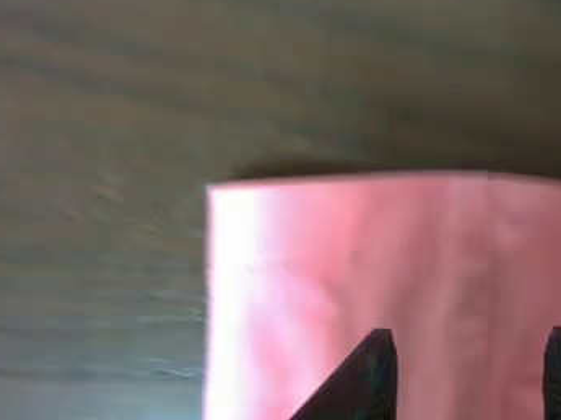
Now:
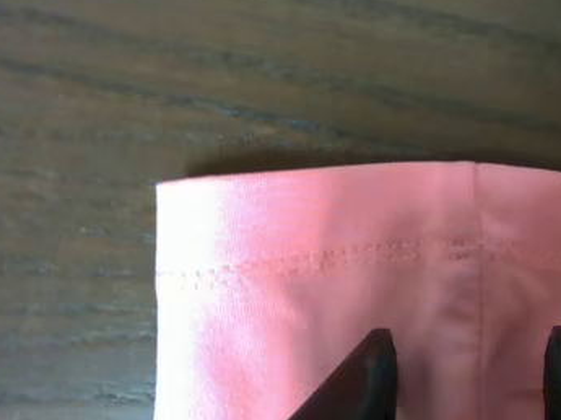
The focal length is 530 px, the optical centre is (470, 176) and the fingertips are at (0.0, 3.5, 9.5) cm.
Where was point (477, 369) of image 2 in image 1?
[487, 357]
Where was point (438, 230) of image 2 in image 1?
[454, 234]
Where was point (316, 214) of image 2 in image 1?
[347, 219]
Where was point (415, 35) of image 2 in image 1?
[433, 59]
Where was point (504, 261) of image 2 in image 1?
[512, 263]
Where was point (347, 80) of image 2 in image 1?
[373, 98]
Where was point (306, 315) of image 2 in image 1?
[338, 305]
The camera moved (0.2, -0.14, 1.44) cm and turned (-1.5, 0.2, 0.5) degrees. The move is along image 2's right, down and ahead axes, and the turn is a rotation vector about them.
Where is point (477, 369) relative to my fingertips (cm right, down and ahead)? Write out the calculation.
In image 1: (487, 357)
Lens distortion: small
Without the rotation = (487, 357) rotated by (1.5, -0.2, -0.5) degrees = (487, 341)
Disparity in y = 341 - 369 = -28 px
Pixels from centre = 341 - 176 = 165 px
Depth = (focal length · move down - pixels from centre · move ahead) / disparity = (530 · (-0.14) - 165 · 1.44) / (-28) = (-74.2 - 237.6) / (-28) = -311.8 / (-28) = 11.1 cm
Right of the camera = (x - centre x) · depth / focal length = (477 - 470) · 11.1 / 530 = 0.1 cm
Down from the camera = (y - centre y) · depth / focal length = (369 - 176) · 11.1 / 530 = 4.0 cm
From the fingertips = (right, down, depth) - fingertips = (0.1, 4.0, 11.1) - (0.0, 3.5, 9.5) = (0.1, 0.5, 1.6) cm
Would closing now pinch that exact spot? maybe
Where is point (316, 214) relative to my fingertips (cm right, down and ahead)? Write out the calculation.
In image 1: (347, 219)
Lens distortion: small
Without the rotation = (347, 219) rotated by (1.5, -0.2, -0.5) degrees = (346, 206)
Disparity in x = 346 - 316 = 30 px
Pixels from centre = 346 - 470 = -124 px
Depth = (focal length · move right - pixels from centre · move ahead) / disparity = (530 · 0.2 - (-124) · 1.44) / 30 = (106 - (-178.56)) / 30 = 284.56 / 30 = 9.5 cm
Right of the camera = (x - centre x) · depth / focal length = (316 - 470) · 9.5 / 530 = -2.8 cm
Down from the camera = (y - centre y) · depth / focal length = (214 - 176) · 9.5 / 530 = 0.7 cm
From the fingertips = (right, down, depth) - fingertips = (-2.8, 0.7, 9.5) - (0.0, 3.5, 9.5) = (-2.8, -2.8, 0.0) cm
Would closing now pinch that exact spot? no
